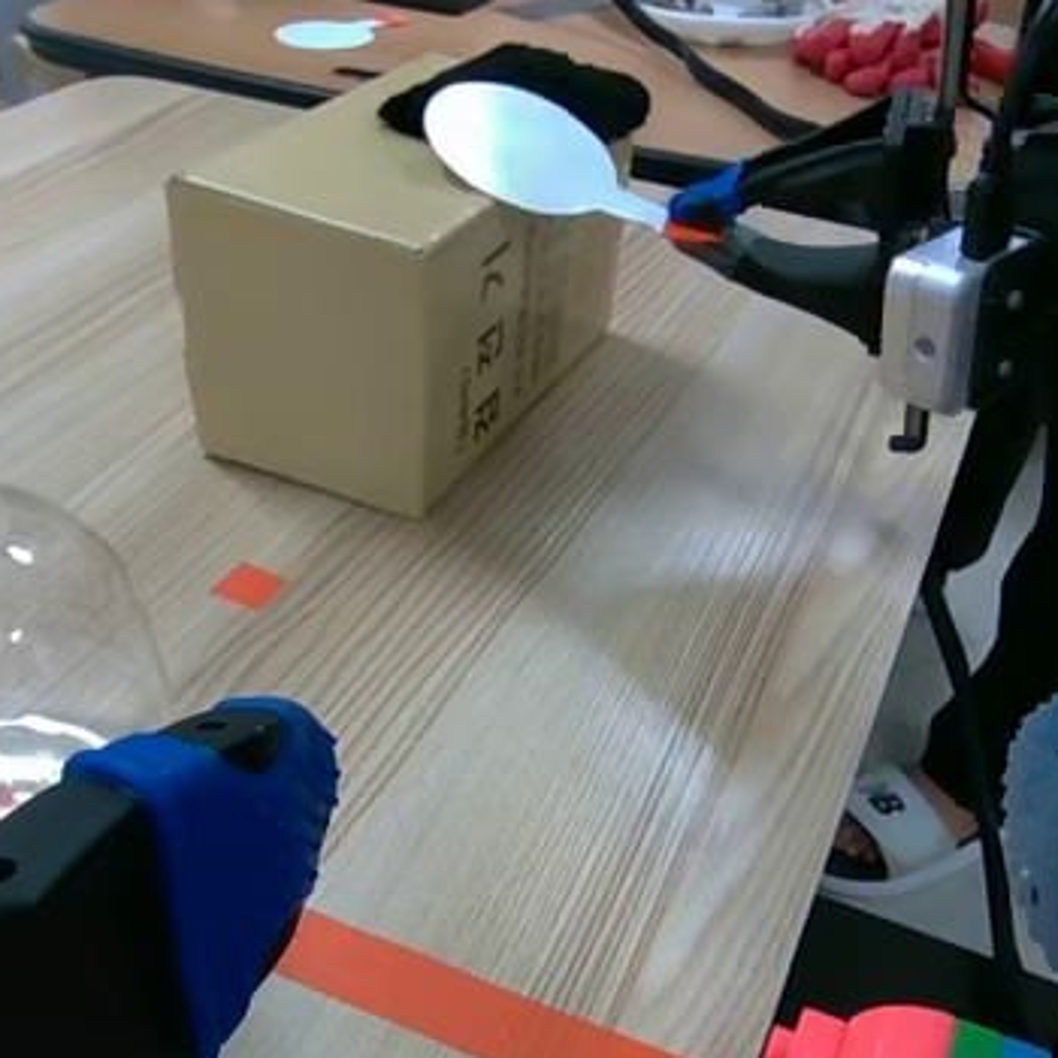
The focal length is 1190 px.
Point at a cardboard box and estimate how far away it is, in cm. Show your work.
Pixel: (382, 315)
Opposite edges: (226, 156), (507, 431)
Size in the image = sqrt((507 - 226)^2 + (431 - 156)^2) = 393 px
True size: about 13.7 cm
Depth = focal length * true size / size in the image = 1190 * 13.7 / 393 = 41.5 cm
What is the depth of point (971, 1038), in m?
0.236
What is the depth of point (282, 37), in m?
0.839
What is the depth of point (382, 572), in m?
0.408
